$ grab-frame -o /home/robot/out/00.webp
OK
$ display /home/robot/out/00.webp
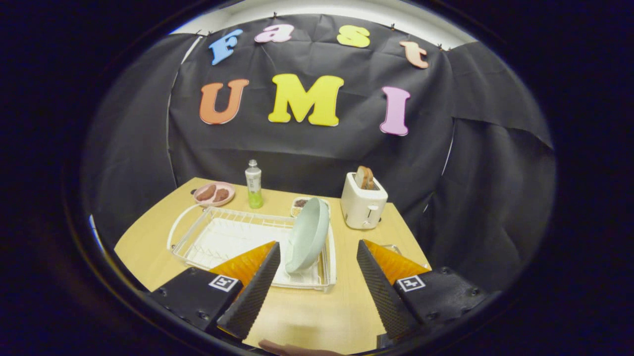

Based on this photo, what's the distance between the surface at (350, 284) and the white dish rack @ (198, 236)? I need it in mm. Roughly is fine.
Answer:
484
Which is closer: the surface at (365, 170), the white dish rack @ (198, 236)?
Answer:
white dish rack @ (198, 236)
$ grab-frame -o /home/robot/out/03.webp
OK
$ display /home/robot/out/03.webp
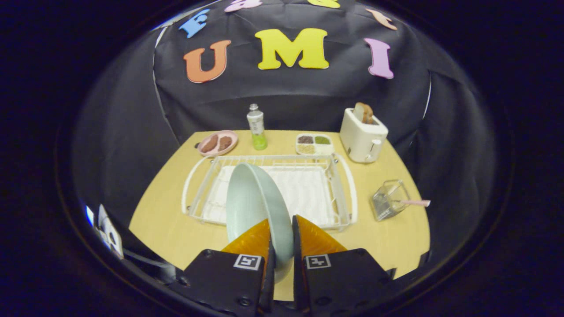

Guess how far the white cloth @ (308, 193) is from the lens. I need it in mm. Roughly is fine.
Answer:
420
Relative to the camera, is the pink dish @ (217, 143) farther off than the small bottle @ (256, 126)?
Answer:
Yep.
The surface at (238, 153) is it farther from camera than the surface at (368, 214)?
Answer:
Yep.
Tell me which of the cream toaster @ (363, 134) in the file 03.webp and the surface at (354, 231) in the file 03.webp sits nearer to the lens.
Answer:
surface at (354, 231) in the file 03.webp
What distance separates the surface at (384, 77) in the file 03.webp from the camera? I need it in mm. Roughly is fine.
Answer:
495
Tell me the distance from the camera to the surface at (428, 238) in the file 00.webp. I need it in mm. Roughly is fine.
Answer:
797
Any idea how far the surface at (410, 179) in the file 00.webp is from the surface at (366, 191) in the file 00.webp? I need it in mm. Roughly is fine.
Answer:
508
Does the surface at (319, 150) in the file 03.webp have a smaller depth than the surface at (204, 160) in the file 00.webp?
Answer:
Yep.
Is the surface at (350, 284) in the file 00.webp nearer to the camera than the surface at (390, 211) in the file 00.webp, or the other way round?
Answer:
surface at (350, 284) in the file 00.webp
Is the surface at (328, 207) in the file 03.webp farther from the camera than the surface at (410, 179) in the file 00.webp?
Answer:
Nope.
